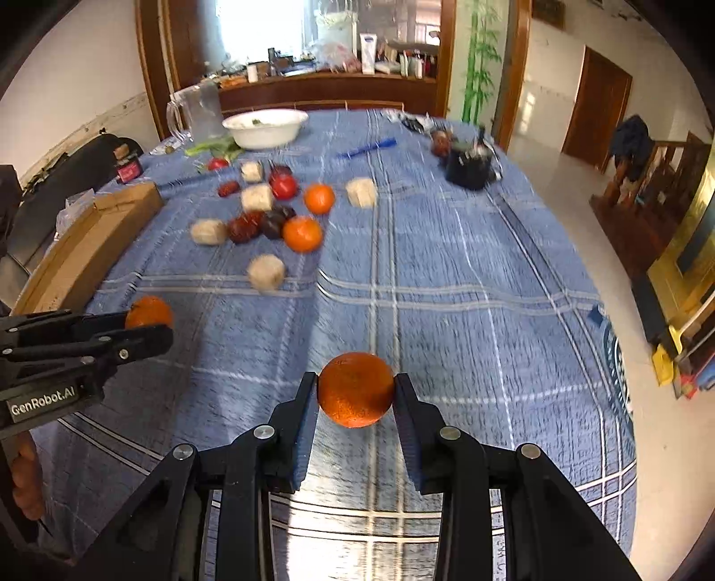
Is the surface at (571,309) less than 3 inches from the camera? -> No
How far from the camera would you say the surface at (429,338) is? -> 7.2 inches
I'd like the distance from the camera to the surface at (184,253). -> 9.6 inches
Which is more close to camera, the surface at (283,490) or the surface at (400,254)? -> The surface at (283,490)
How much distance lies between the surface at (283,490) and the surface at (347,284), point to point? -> 6.6 inches
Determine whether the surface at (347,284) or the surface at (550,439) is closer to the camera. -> The surface at (550,439)
